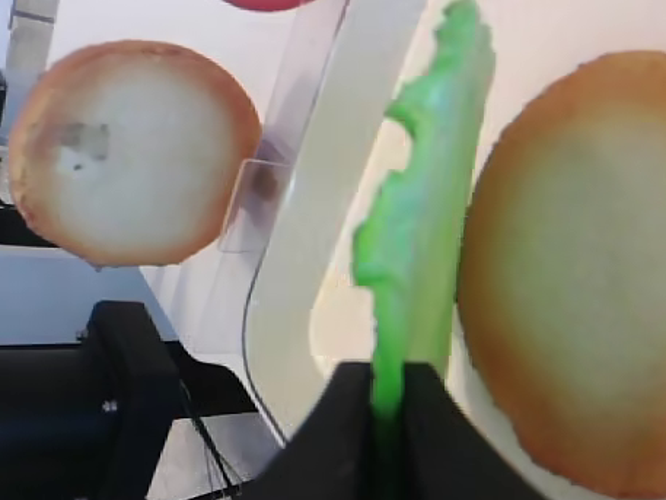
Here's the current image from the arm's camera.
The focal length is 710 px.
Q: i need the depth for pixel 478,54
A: 13.0 centimetres.
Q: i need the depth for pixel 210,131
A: 29.1 centimetres.
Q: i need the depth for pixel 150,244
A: 30.5 centimetres.
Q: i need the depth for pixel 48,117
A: 26.6 centimetres.
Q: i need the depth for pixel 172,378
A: 42.5 centimetres.
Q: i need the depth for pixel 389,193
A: 10.9 centimetres.
